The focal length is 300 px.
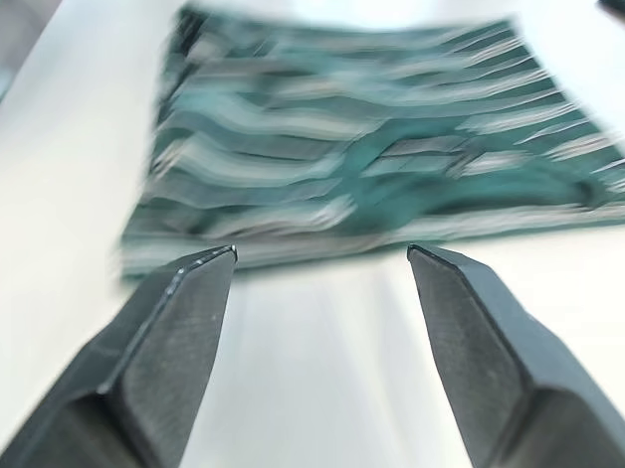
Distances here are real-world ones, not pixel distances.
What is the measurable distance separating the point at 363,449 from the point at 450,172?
5.49 inches

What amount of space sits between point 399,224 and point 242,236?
72 millimetres

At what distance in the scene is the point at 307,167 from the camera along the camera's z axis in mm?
158

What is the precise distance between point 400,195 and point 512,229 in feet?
0.19

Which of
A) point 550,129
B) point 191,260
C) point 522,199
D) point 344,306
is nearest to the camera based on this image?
point 191,260

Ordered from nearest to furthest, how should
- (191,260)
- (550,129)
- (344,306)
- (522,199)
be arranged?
(191,260), (344,306), (522,199), (550,129)

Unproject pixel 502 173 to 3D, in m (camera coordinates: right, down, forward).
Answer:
(0.106, -0.034, 0.170)

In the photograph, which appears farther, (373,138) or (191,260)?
(373,138)

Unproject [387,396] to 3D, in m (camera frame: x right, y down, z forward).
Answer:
(0.026, 0.056, 0.101)

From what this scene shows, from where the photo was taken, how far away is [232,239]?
0.13 m

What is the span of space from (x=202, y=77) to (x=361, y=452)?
0.683 ft

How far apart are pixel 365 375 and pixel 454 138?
0.509 feet

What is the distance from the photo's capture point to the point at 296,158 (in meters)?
0.16

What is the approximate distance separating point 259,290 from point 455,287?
7.5cm

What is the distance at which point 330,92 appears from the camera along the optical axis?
0.20 meters

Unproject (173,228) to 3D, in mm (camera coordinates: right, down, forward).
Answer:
(-58, -2, 128)

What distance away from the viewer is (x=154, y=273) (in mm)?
69

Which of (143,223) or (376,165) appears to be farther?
(376,165)

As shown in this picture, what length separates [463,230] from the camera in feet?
0.47

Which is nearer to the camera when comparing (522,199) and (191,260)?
(191,260)

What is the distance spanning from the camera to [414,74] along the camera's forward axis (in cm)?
23.9

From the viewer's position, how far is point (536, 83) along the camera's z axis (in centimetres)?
25.2

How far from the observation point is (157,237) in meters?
0.12
